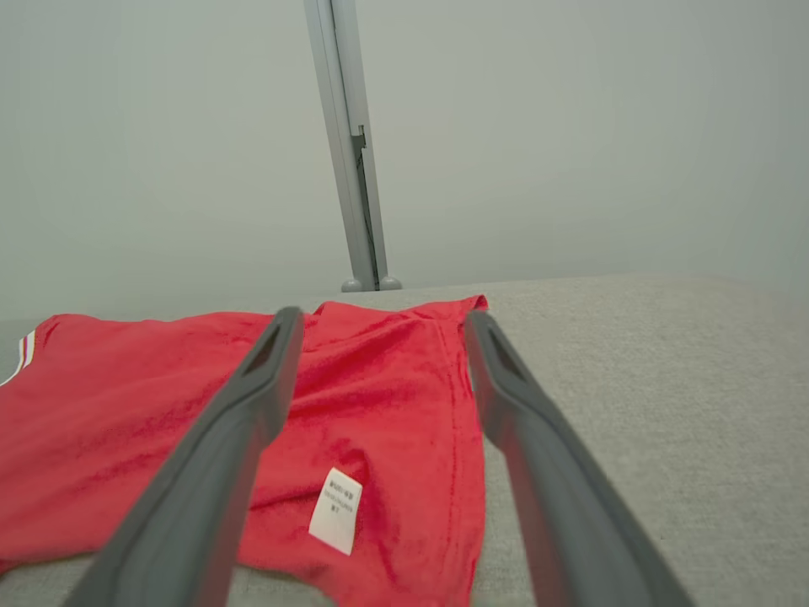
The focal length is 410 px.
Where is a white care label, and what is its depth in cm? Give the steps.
Location: (333, 521)
Edge pixels: (328, 543), (350, 478)
Span in the image = sqrt((350 - 328)**2 + (543 - 478)**2) = 69 px
True span ~ 3.1 cm
Depth = focal length * true span / span in the image = 410 * 3.1 / 69 = 18.4 cm
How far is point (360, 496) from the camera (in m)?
0.205
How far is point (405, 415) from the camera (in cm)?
25.6
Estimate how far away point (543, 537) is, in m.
0.063
